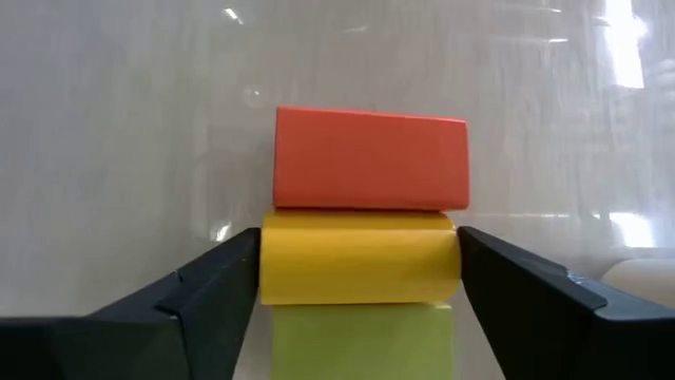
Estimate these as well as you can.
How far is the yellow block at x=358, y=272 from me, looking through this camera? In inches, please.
Roughly 3.8 inches from the viewpoint.
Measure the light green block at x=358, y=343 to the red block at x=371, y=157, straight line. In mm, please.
Estimated: 55 millimetres.
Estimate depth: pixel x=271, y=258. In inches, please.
Depth: 3.7 inches.
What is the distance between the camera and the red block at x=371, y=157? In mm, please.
It's about 99 millimetres away.
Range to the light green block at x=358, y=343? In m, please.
0.102 metres from the camera.
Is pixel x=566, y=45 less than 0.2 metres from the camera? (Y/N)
Y
